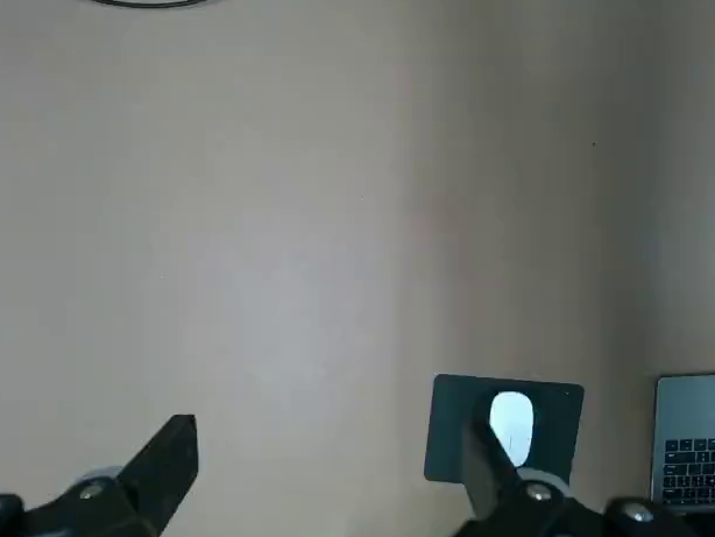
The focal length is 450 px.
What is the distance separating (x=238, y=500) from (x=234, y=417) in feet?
0.430

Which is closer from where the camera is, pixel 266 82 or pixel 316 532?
pixel 266 82

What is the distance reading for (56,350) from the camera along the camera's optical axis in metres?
0.628

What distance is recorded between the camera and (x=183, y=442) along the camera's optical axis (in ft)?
0.424

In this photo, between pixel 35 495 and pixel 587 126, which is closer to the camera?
pixel 587 126

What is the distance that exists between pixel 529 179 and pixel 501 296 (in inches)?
6.07

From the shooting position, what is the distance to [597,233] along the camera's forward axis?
58.2 cm

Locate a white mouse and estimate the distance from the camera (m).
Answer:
(511, 417), 0.604 m

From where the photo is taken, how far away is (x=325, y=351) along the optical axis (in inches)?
24.30

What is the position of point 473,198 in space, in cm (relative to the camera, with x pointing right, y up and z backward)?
(14.9, 8.9, -58.1)

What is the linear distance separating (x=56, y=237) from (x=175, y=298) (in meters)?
0.179

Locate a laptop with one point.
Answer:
(693, 451)

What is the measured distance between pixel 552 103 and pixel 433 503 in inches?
22.38

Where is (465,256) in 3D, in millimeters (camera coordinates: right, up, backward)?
(141, 15, -592)

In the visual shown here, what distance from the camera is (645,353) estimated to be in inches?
23.75

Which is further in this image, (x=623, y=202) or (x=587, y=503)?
(x=587, y=503)

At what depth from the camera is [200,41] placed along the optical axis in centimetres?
56.2

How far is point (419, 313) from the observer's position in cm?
60.5

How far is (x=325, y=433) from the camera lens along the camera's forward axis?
2.083 ft
